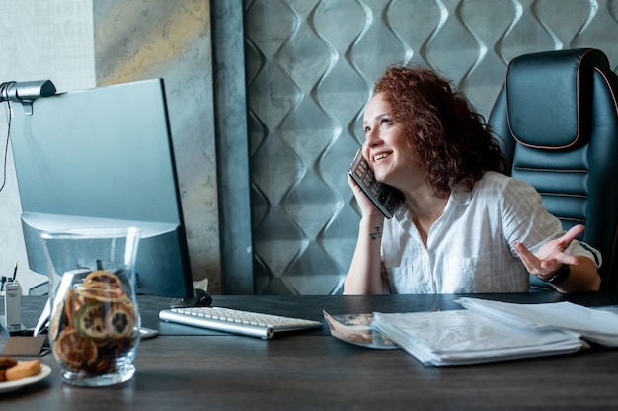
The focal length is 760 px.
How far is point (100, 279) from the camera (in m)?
0.99
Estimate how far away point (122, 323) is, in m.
0.98
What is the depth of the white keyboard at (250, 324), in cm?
131.9
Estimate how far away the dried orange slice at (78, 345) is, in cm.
98.2
